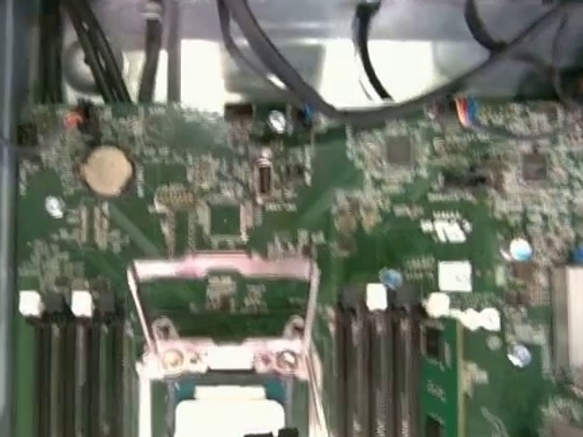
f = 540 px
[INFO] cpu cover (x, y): (219, 270)
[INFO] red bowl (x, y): not found
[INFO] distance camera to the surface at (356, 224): 23 centimetres
